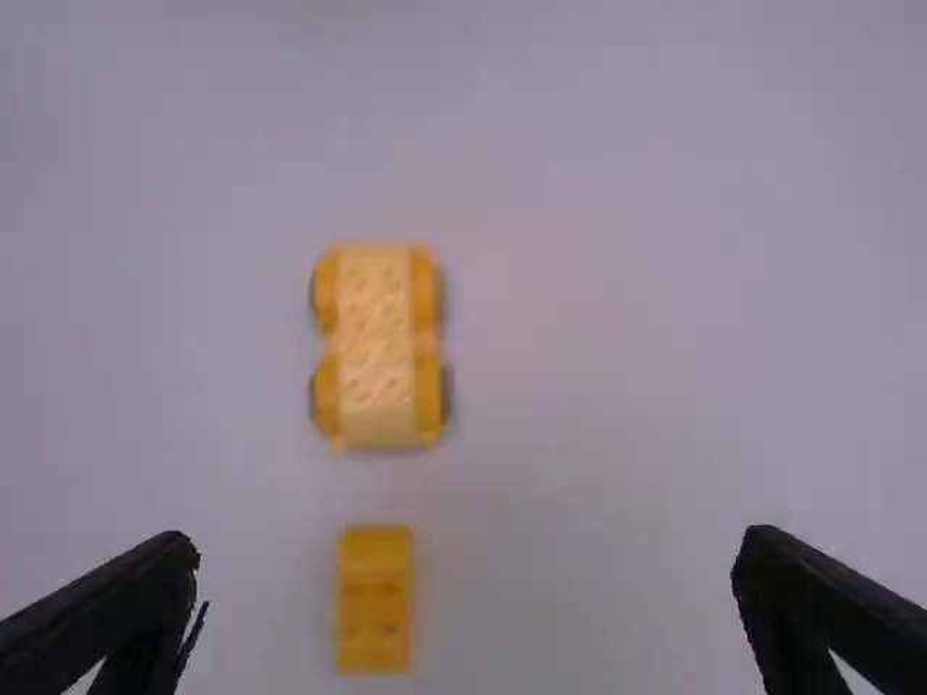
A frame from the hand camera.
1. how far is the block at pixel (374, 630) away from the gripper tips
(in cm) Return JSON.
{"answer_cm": 16.2}
